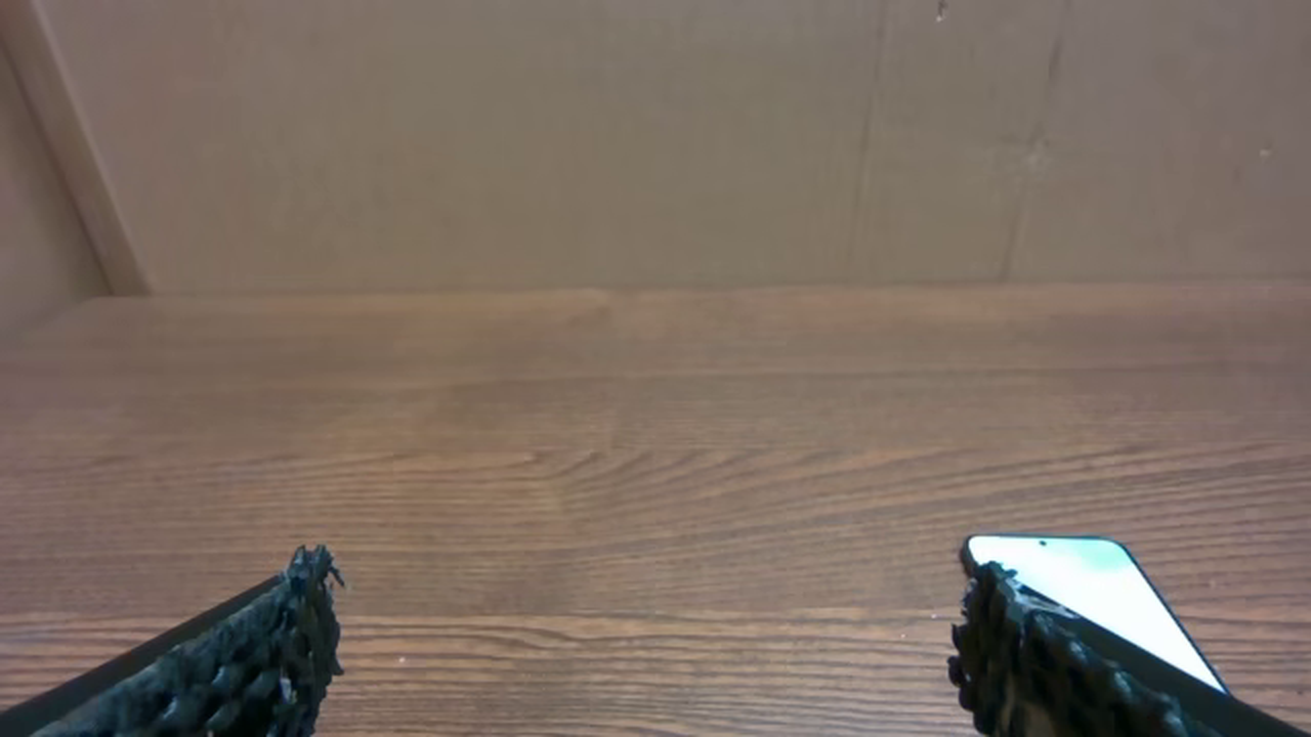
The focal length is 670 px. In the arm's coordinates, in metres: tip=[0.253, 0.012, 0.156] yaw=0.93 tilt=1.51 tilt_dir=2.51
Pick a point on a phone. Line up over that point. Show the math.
Phone: at (1080, 570)
Spot straight below the gripper: below the image
Offset right in the image ≈ 0.195 m
Offset up in the image ≈ 0.154 m
Image right, in the arm's axes = (cos(yaw), sin(yaw)) = (cos(0.93), sin(0.93)) = (0.598, 0.802)
Image up, in the arm's axes = (-sin(yaw), cos(yaw)) = (-0.802, 0.598)
Move = offset right × image right + offset up × image up = 0.195 × (0.598, 0.802) + 0.154 × (-0.802, 0.598) = (-0.007, 0.248) m
Goal = tip + move = (0.253, 0.012) + (-0.007, 0.248) = (0.246, 0.260) m
Length of the move = √((-0.007)² + 0.248²) = 0.248 m
Lined up to begin with (within 0.02 m)? 0.248 ≥ 0.02, so no
